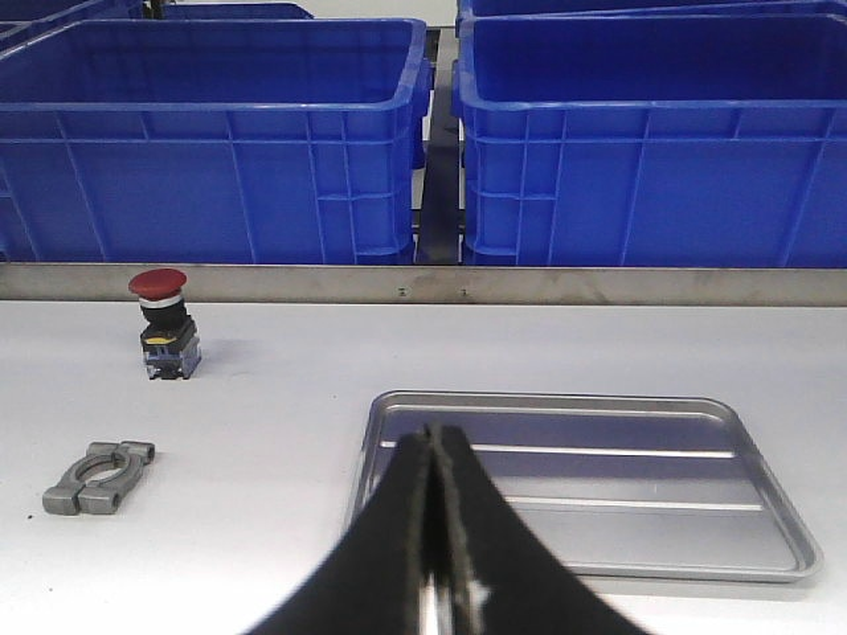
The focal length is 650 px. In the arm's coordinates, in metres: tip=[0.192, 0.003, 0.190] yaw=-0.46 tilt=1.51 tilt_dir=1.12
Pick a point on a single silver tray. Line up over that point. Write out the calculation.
Single silver tray: pixel (755, 495)
Where the gripper would land: below the image
Error right in the image ≈ 0.172 m
Error up in the image ≈ 0.198 m
Image right, in the arm's axes = (cos(yaw), sin(yaw)) = (cos(-0.46), sin(-0.46)) = (0.896, -0.444)
Image up, in the arm's axes = (-sin(yaw), cos(yaw)) = (0.444, 0.896)
Move = error right × image right + error up × image up = 0.172 × (0.896, -0.444) + 0.198 × (0.444, 0.896) = (0.242, 0.101) m
Goal = tip + move = (0.192, 0.003) + (0.242, 0.101) = (0.434, 0.104) m
Length of the move = √(0.242² + 0.101²) = 0.262 m
Lined up before moving (within 0.02 m)? 0.262 ≥ 0.02, so no
